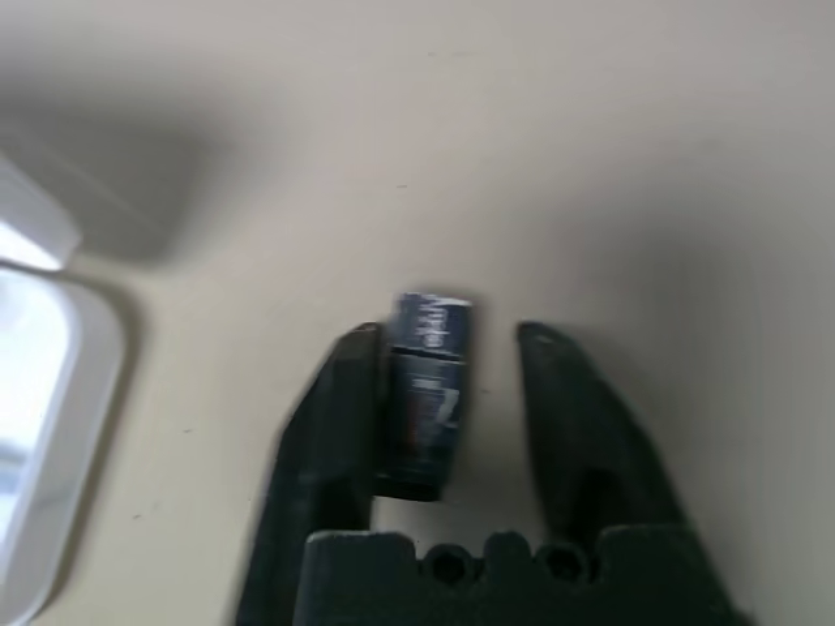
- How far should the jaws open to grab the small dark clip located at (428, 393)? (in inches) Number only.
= 0.7
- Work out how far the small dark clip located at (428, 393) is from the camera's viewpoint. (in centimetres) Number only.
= 11.0
